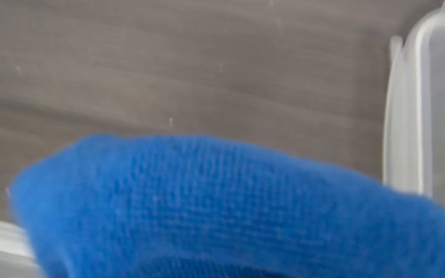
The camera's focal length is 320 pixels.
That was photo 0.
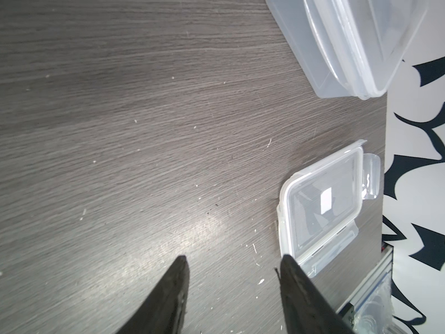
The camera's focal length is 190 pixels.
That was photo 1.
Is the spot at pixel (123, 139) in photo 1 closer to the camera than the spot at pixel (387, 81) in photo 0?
Yes.
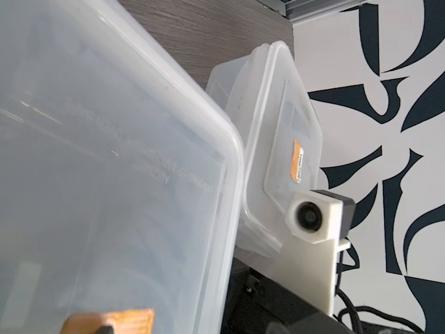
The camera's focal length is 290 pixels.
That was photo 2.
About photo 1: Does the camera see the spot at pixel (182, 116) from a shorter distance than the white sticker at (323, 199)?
Yes.
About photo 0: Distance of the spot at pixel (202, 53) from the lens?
19.7 centimeters.
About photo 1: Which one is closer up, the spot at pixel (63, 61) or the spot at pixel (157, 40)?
The spot at pixel (63, 61).
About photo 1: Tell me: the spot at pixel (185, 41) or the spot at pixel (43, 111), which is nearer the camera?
The spot at pixel (43, 111).
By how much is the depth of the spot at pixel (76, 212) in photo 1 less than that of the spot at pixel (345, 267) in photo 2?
45.8 centimeters.
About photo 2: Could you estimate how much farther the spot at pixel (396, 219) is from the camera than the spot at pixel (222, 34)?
21.2 centimeters.
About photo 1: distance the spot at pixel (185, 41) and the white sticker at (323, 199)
30.1 centimeters.
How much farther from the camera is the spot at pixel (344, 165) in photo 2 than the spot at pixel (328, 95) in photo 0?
39.7 centimeters.
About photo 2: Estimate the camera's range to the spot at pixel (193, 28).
30.2 centimeters.
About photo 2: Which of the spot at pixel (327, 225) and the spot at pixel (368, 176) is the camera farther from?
The spot at pixel (368, 176).
